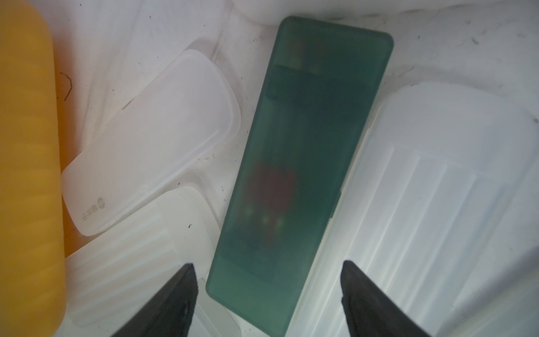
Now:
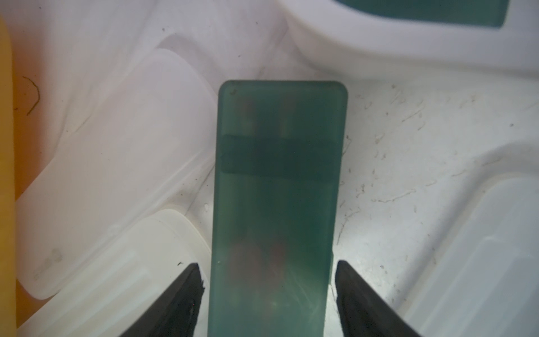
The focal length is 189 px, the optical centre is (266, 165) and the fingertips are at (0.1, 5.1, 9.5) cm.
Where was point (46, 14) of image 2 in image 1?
[72, 23]
